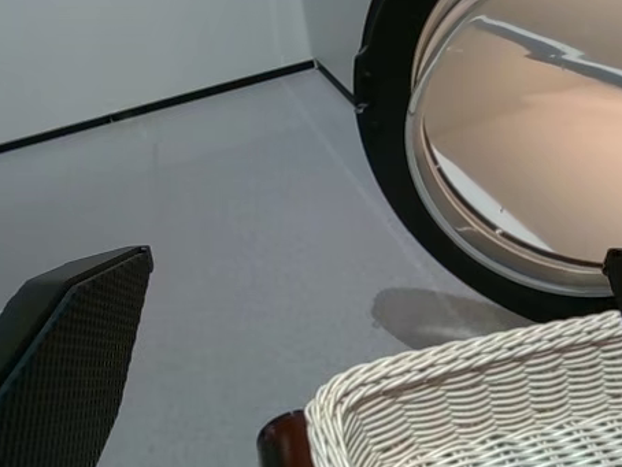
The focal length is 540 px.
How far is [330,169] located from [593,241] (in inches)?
35.32

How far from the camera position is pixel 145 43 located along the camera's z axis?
66.16 inches

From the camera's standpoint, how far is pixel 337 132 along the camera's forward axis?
1.424 metres

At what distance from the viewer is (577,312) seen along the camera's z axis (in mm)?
442

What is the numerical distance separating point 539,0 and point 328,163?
95.7cm

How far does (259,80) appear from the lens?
6.008 ft

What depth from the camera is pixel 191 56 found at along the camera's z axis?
5.687 feet

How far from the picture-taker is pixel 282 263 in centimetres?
103.5

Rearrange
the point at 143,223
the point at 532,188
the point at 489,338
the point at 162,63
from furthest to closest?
1. the point at 162,63
2. the point at 143,223
3. the point at 532,188
4. the point at 489,338

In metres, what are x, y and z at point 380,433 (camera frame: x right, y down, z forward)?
(0.037, 0.107, 0.291)

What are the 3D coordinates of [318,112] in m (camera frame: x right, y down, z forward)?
(0.021, -0.349, 1.540)

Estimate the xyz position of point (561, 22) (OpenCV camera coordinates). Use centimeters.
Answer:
(16.9, -14.3, 35.4)

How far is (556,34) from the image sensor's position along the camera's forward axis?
0.359 m

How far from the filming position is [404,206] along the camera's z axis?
0.558 m

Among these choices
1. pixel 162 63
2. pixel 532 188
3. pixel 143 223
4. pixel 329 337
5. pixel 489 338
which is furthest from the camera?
pixel 162 63

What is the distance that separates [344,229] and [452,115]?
26.03 inches

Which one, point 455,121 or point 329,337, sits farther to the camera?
point 329,337

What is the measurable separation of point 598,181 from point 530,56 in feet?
0.348

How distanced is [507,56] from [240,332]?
0.661 m

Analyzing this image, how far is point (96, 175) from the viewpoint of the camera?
1.490 m

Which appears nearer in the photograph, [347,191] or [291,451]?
[291,451]

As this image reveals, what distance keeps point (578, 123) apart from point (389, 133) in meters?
0.182

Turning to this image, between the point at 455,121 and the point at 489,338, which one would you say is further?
the point at 455,121
